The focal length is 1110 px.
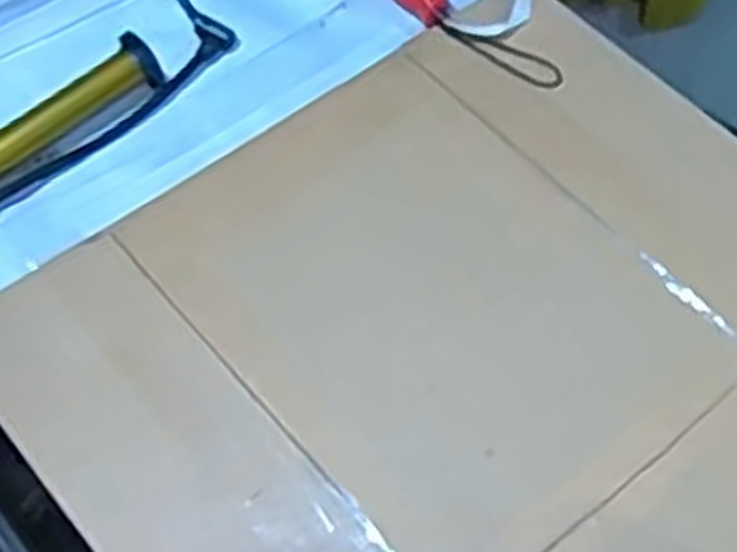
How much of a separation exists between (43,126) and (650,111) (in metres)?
0.426

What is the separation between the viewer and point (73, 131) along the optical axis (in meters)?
0.817

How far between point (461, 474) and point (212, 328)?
0.182 m

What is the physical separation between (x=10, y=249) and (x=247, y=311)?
0.180 metres

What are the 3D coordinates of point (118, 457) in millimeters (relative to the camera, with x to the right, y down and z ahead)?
(-145, 107, 660)

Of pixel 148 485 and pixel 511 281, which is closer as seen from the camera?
pixel 148 485

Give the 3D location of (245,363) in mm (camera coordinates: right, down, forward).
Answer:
(-75, 55, 699)

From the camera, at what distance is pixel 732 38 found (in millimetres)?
1905

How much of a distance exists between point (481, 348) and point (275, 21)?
332 mm

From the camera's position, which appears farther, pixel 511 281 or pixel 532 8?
pixel 532 8

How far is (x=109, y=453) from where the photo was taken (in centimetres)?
66.1

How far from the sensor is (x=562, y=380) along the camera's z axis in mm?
689

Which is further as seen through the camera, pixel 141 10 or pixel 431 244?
pixel 141 10

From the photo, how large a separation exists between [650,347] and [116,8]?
0.489 metres

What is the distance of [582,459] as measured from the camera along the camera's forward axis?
0.654 metres

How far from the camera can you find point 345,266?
0.737 meters

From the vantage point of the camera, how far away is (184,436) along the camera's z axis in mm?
668

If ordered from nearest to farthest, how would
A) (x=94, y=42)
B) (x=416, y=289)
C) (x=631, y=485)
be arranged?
(x=631, y=485) < (x=416, y=289) < (x=94, y=42)

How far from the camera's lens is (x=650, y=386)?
682 millimetres

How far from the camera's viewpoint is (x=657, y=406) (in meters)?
0.672

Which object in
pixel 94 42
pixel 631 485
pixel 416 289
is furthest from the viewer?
pixel 94 42

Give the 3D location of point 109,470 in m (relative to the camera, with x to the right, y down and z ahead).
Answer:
(-0.149, 0.113, 0.655)

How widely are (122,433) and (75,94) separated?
0.276 metres
